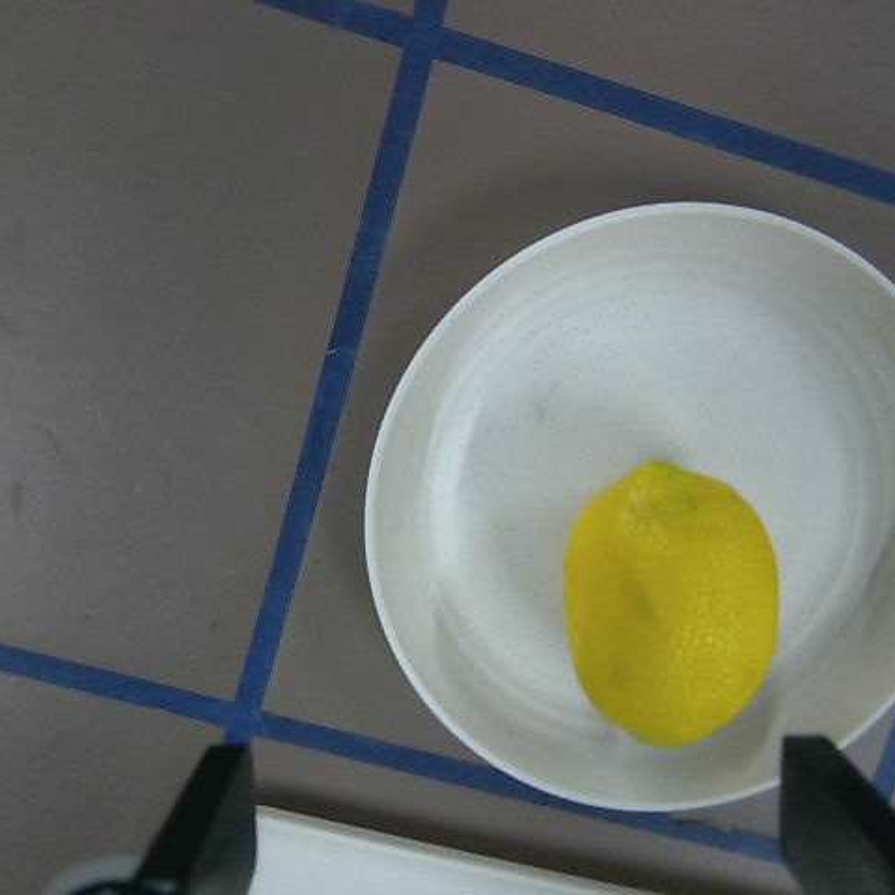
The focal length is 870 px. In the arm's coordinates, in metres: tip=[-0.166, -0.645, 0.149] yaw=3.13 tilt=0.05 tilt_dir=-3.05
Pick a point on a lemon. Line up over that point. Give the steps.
Lemon: at (670, 564)
Going straight down, the gripper lands at: (461, 572)
Error right in the picture: about 0.055 m
Error up in the picture: about 0.016 m
Picture right, in the arm's axes = (cos(yaw), sin(yaw)) = (cos(3.13), sin(3.13)) = (-1.000, 0.012)
Picture up, in the arm's axes = (-sin(yaw), cos(yaw)) = (-0.012, -1.000)
Move = error right * picture right + error up * picture up = 0.055 * (-1.000, 0.012) + 0.016 * (-0.012, -1.000) = (-0.055, -0.015) m
Target = tip + move = (-0.166, -0.645) + (-0.055, -0.015) = (-0.221, -0.660) m
Length of the move = sqrt((-0.055)^2 + (-0.015)^2) = 0.057 m
Already lined up (within 0.02 m)? 0.057 >= 0.02, so no
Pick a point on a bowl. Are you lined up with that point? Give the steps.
Bowl: at (718, 340)
Going straight down, the gripper lands at: (461, 572)
Error right in the picture: about 0.088 m
Error up in the picture: about 0.078 m
Picture right, in the arm's axes = (cos(yaw), sin(yaw)) = (cos(3.13), sin(3.13)) = (-1.000, 0.012)
Picture up, in the arm's axes = (-sin(yaw), cos(yaw)) = (-0.012, -1.000)
Move = error right * picture right + error up * picture up = 0.088 * (-1.000, 0.012) + 0.078 * (-0.012, -1.000) = (-0.089, -0.077) m
Target = tip + move = (-0.166, -0.645) + (-0.089, -0.077) = (-0.255, -0.722) m
Length of the move = sqrt((-0.089)^2 + (-0.077)^2) = 0.118 m
Lined up (within 0.02 m)? 0.118 >= 0.02, so no
